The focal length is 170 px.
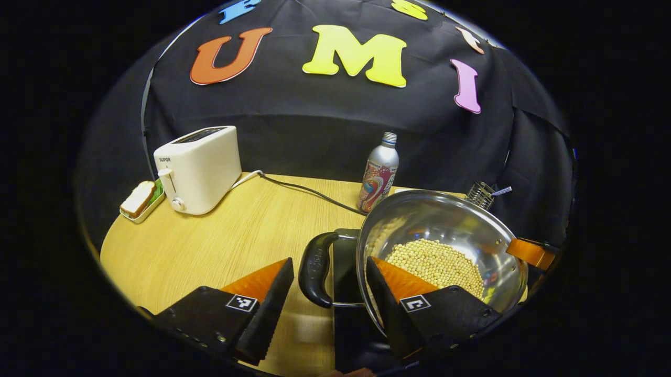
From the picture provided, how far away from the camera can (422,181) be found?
0.59 meters

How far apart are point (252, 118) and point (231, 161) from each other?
21.1 centimetres

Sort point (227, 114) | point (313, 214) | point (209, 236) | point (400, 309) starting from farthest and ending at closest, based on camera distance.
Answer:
point (227, 114) > point (313, 214) > point (209, 236) > point (400, 309)

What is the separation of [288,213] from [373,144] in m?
0.40

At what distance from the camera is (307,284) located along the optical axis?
0.359 feet

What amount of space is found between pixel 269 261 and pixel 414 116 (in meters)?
0.62

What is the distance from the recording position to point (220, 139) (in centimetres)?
28.9

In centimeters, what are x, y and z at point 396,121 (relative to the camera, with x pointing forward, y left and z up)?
(50.2, -21.4, 27.5)

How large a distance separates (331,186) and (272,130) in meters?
0.29

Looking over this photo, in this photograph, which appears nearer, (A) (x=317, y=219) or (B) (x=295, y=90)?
(A) (x=317, y=219)

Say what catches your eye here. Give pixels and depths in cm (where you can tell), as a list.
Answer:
- black induction cooktop [347, 257]
- steel pot [445, 230]: 25.2 cm

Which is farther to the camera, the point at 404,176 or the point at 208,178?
the point at 404,176

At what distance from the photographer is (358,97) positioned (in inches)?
18.37

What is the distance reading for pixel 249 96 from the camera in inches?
16.13

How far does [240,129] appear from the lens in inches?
18.51

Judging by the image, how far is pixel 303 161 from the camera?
57.0 cm

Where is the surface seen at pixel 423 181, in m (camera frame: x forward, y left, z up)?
(0.589, -0.350, 0.043)

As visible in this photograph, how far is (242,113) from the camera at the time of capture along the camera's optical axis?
0.44 metres
